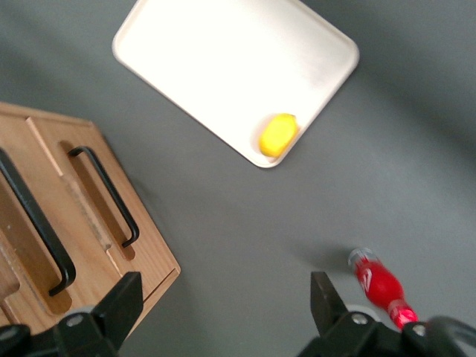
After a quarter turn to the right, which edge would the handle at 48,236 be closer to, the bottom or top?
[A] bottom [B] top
[B]
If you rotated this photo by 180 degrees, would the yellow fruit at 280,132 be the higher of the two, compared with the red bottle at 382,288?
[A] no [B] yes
[A]
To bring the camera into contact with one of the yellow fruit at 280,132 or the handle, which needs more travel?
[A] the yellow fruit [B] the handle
[A]
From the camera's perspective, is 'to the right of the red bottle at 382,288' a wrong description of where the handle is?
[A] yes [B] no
[A]
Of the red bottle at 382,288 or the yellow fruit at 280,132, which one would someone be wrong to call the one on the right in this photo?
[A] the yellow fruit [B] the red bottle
[A]
